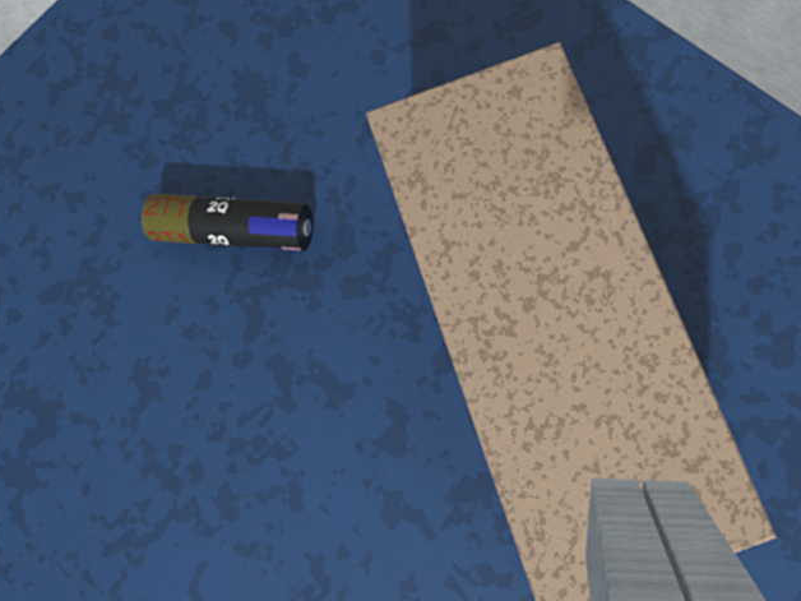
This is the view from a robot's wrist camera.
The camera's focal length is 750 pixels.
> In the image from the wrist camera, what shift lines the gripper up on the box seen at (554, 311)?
0.2 inches left, then 0.3 inches up.
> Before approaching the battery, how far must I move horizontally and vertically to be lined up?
5.3 inches left, then 0.7 inches up.
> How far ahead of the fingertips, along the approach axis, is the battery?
8.1 inches.
